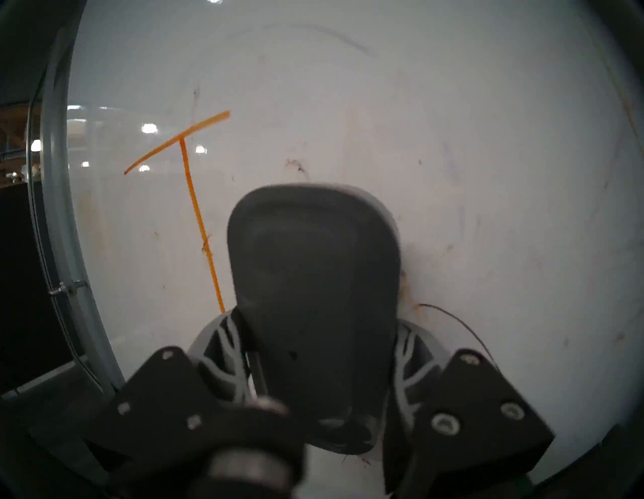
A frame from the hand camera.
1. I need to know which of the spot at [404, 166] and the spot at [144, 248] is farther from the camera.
spot at [144, 248]
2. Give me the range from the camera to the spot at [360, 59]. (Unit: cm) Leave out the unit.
8.5
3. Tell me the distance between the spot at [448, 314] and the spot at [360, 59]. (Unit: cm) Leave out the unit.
10.4
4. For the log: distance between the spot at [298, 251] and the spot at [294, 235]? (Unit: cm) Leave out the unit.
0.5
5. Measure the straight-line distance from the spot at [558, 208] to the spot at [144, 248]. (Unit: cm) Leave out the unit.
24.9
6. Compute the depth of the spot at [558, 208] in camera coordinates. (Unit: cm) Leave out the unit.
6.8
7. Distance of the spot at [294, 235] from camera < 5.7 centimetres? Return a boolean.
False
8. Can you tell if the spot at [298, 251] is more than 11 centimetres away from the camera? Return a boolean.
False
